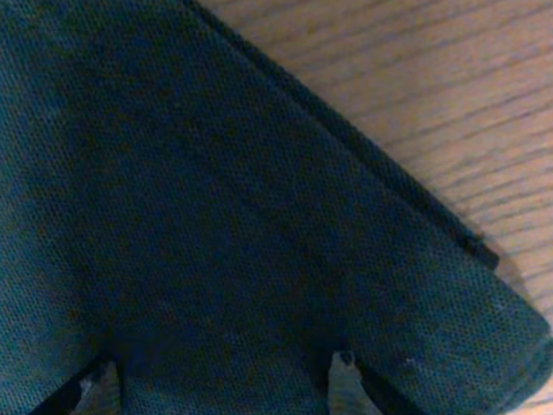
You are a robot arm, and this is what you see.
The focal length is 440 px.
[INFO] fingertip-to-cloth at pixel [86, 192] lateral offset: Left: 2.6 cm.
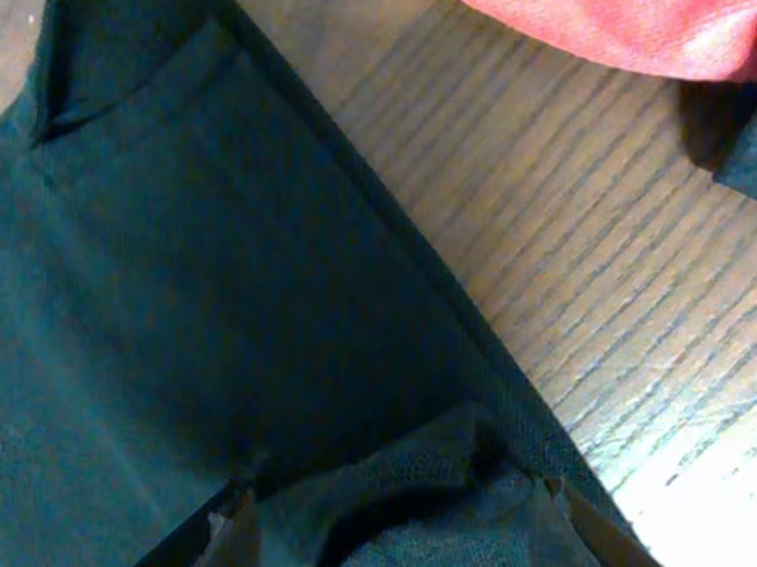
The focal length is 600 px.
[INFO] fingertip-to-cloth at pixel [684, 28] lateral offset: Right: 4.3 cm.
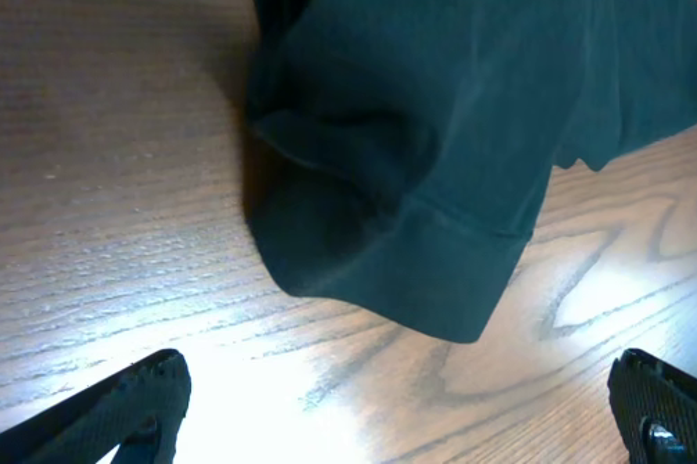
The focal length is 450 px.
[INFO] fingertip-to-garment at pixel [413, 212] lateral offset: Right: 0.5 cm.
